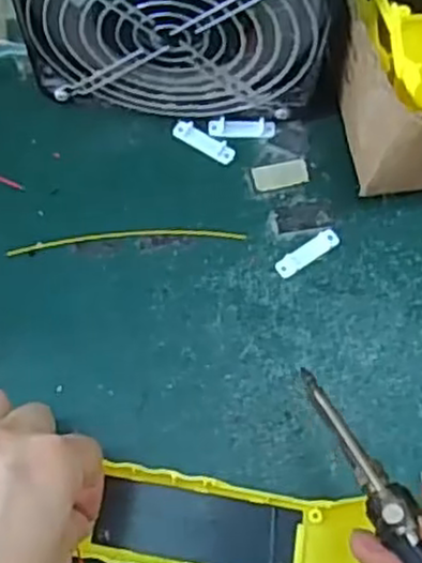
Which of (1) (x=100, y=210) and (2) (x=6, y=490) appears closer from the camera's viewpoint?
(2) (x=6, y=490)

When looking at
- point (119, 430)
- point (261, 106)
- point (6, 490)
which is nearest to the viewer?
point (6, 490)

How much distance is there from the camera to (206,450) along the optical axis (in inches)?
14.87

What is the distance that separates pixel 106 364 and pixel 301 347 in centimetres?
9.9

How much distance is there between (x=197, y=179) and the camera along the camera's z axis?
0.43 meters

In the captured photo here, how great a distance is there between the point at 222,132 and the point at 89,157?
7.6 centimetres

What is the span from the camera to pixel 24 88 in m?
0.44

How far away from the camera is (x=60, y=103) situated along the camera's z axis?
17.05 inches

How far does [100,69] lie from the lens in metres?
0.40

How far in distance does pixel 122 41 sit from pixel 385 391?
0.22m

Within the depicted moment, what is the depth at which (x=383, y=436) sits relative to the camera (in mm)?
383

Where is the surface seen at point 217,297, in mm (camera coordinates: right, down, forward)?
(3, 8, 404)

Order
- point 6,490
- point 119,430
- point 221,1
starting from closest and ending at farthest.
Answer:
point 6,490, point 221,1, point 119,430

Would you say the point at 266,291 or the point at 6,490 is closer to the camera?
the point at 6,490

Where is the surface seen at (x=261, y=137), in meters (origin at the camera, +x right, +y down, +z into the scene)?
(0.029, -0.082, 0.435)

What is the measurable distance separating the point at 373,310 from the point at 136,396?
0.13 m

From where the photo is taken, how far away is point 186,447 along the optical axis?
0.38m

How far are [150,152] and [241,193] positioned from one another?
5.7 cm

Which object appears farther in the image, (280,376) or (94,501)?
(280,376)

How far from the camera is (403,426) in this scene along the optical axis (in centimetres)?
38.6

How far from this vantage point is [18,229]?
415mm

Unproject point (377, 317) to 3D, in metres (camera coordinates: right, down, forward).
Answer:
(0.085, 0.018, 0.404)

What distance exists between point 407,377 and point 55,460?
18.9 cm
